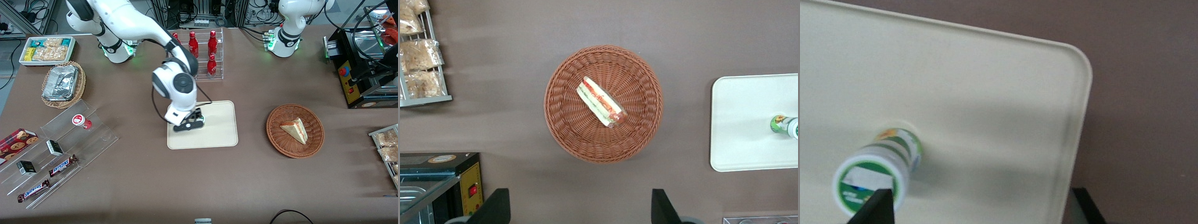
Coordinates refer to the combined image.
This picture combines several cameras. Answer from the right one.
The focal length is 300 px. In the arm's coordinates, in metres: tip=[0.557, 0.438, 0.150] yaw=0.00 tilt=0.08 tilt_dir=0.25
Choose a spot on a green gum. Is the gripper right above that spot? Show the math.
Green gum: at (877, 174)
Spot straight below the gripper: (981, 121)
Gap right in the image ≈ -0.077 m
Gap up in the image ≈ -0.017 m
Image right, in the arm's axes = (cos(yaw), sin(yaw)) = (cos(0.00), sin(0.00)) = (1.000, 0.000)
Image up, in the arm's axes = (-sin(yaw), cos(yaw)) = (0.000, 1.000)
Move = gap right × image right + gap up × image up = -0.077 × (1.000, 0.000) + (-0.017) × (0.000, 1.000) = (-0.077, -0.017) m
New position = tip + move = (0.557, 0.438) + (-0.077, -0.017) = (0.480, 0.421) m
Distance to move = √((-0.077)² + (-0.017)²) = 0.079 m
Lined up (within 0.02 m)? 0.079 ≥ 0.02, so no
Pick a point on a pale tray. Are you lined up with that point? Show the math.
Pale tray: at (1006, 94)
Spot straight below the gripper: (981, 121)
Gap right in the image ≈ 0.026 m
Gap up in the image ≈ 0.028 m
Image right, in the arm's axes = (cos(yaw), sin(yaw)) = (cos(0.00), sin(0.00)) = (1.000, 0.000)
Image up, in the arm's axes = (-sin(yaw), cos(yaw)) = (0.000, 1.000)
Move = gap right × image right + gap up × image up = 0.026 × (1.000, 0.000) + 0.028 × (0.000, 1.000) = (0.026, 0.028) m
New position = tip + move = (0.557, 0.438) + (0.026, 0.028) = (0.583, 0.466) m
Distance to move = √(0.026² + 0.028²) = 0.038 m
Lined up (within 0.02 m)? 0.038 ≥ 0.02, so no
